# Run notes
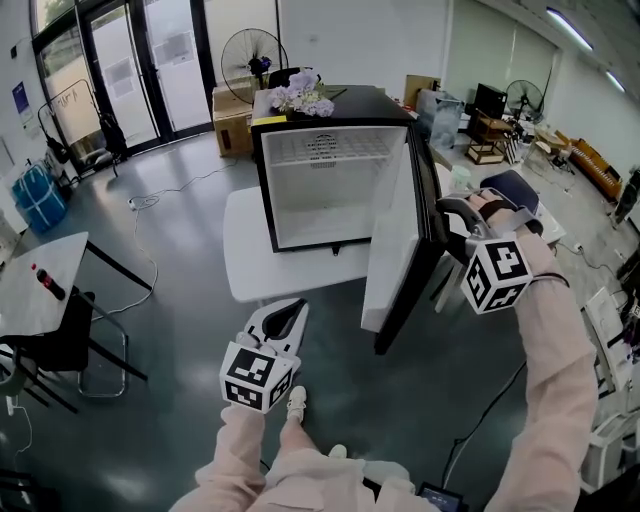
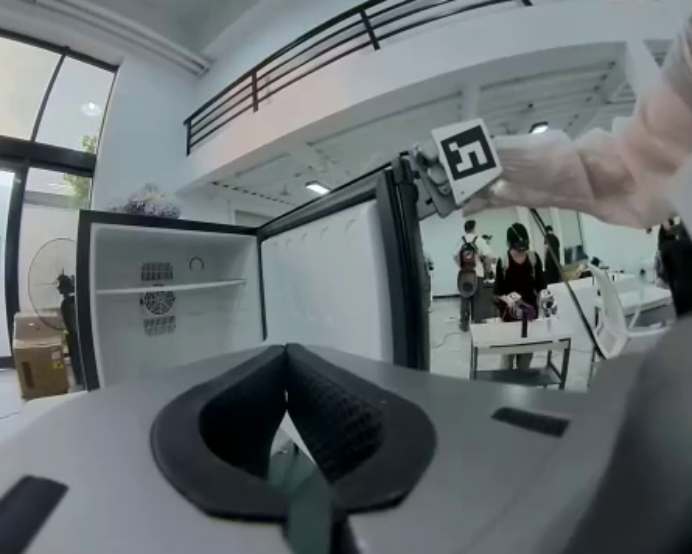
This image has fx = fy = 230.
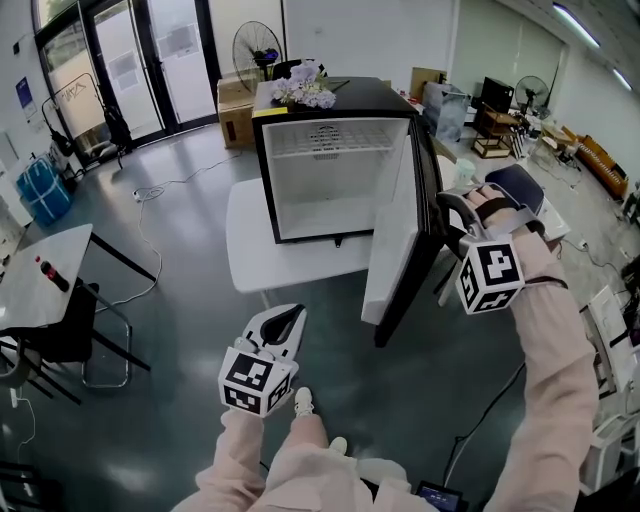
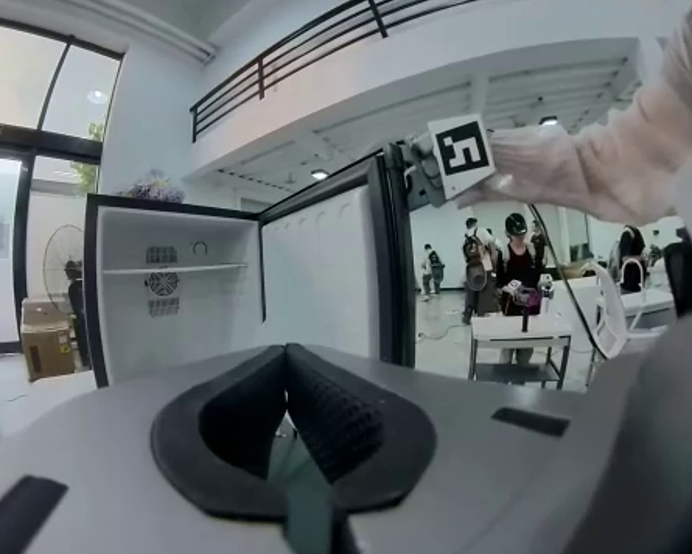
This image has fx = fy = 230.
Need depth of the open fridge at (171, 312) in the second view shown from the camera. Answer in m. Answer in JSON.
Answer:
{"value_m": 0.53}
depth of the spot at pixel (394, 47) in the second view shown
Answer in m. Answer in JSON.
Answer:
{"value_m": 1.47}
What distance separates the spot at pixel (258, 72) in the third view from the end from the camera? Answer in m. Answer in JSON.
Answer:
{"value_m": 2.18}
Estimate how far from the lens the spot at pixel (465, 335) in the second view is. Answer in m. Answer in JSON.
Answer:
{"value_m": 3.96}
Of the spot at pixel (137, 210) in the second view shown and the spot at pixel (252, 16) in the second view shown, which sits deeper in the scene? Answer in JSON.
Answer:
{"value": "spot at pixel (252, 16) in the second view shown"}
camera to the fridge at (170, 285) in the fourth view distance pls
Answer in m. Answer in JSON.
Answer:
{"value_m": 0.54}
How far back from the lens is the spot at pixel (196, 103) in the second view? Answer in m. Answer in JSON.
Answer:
{"value_m": 2.79}
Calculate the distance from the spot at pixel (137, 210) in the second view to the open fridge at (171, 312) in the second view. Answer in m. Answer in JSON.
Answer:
{"value_m": 0.32}
